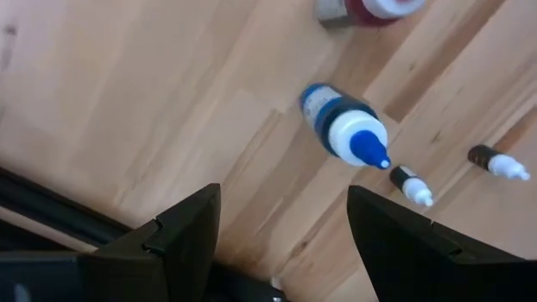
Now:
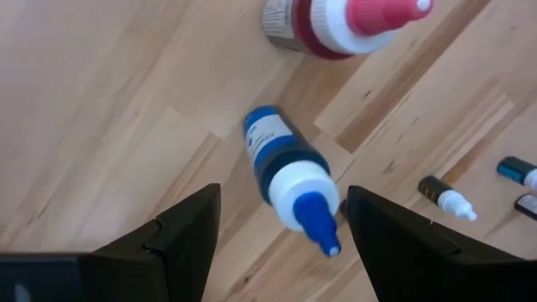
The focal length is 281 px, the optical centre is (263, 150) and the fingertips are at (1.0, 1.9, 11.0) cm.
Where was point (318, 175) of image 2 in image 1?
[368, 118]
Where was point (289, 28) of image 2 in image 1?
[342, 3]
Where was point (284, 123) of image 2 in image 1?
[336, 92]
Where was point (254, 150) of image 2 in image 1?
[312, 117]
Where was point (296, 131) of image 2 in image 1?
[347, 95]
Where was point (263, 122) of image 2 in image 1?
[318, 93]
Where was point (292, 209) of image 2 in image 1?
[349, 146]
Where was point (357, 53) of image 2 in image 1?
[399, 14]
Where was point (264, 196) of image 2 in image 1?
[327, 148]
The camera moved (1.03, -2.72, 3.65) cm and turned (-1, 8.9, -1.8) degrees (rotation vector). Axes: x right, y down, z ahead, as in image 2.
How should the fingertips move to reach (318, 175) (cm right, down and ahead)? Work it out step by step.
Same point in image 1: (368, 118)
Lens distortion: small
Without the rotation = (368, 118) rotated by (1, -8.9, 1.8) degrees = (322, 117)
Shift in y = 117 - 175 = -58 px
Pixels from centre = 117 - 150 = -33 px
Depth = (focal length * move down - pixels from centre * move ahead) / shift = (281 * (-2.72) - (-33) * 3.65) / (-58) = (-764.32 - (-120.45)) / (-58) = -643.87 / (-58) = 11.1 cm
Right of the camera = (x - centre x) * depth / focal length = (318 - 263) * 11.1 / 281 = 2.2 cm
Down from the camera = (y - centre y) * depth / focal length = (175 - 150) * 11.1 / 281 = 1.0 cm
From the fingertips = (right, down, depth) - fingertips = (2.2, 1.0, 11.1) - (1.0, 1.9, 11.0) = (1.2, -0.9, 0.1) cm
Is that point where the fingertips would close? yes
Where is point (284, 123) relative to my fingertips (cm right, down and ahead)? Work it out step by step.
Same point in image 1: (336, 92)
Lens distortion: small
Without the rotation = (336, 92) rotated by (1, -8.9, 1.8) degrees = (293, 90)
Shift in y = 90 - 123 = -33 px
Pixels from centre = 90 - 150 = -60 px
Depth = (focal length * move down - pixels from centre * move ahead) / shift = (281 * (-2.72) - (-60) * 3.65) / (-33) = (-764.32 - (-219)) / (-33) = -545.32 / (-33) = 16.5 cm
Right of the camera = (x - centre x) * depth / focal length = (284 - 263) * 16.5 / 281 = 1.2 cm
Down from the camera = (y - centre y) * depth / focal length = (123 - 150) * 16.5 / 281 = -1.6 cm
From the fingertips = (right, down, depth) - fingertips = (1.2, -1.6, 16.5) - (1.0, 1.9, 11.0) = (0.2, -3.5, 5.5) cm
Is that point where the fingertips would close? no
